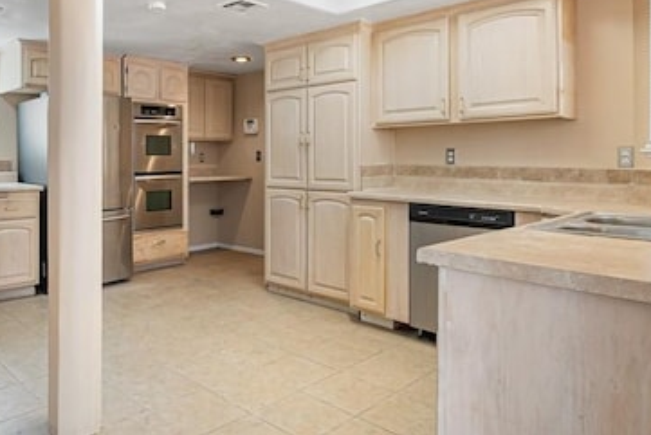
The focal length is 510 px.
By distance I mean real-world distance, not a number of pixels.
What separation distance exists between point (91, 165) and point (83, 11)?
0.62m

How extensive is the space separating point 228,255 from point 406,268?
9.50 ft

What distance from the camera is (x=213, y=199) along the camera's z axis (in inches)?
245

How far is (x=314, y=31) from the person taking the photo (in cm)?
391

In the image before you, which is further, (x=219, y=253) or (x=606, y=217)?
(x=219, y=253)

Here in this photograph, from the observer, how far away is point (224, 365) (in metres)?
2.87

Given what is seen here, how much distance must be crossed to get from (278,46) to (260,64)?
4.04 feet

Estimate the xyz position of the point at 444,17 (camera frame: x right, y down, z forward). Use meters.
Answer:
(0.78, -1.36, 3.49)

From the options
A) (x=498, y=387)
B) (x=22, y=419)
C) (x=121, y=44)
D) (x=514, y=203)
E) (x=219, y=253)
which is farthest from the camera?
(x=219, y=253)

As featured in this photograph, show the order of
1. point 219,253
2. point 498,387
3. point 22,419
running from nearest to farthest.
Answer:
1. point 498,387
2. point 22,419
3. point 219,253

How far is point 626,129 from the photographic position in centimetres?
320

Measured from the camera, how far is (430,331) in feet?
11.3

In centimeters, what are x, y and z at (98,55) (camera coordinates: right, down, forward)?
(-94, -67, 192)

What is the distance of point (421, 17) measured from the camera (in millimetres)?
3579

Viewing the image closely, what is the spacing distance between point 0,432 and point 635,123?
3.58 meters

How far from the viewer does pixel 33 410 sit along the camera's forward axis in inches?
87.7

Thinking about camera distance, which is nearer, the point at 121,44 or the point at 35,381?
the point at 35,381

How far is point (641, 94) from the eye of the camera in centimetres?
314

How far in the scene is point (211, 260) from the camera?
18.2 feet

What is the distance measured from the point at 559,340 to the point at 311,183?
2.95 m

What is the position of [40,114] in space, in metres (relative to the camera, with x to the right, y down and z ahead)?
(-2.46, -0.88, 3.96)

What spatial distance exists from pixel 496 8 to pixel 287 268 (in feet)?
7.95

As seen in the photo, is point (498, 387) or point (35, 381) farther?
point (35, 381)
